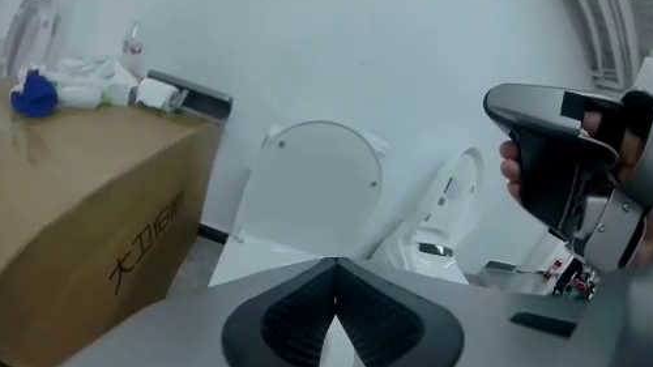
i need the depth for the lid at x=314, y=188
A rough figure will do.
52 cm

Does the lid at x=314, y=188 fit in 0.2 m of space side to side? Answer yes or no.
no

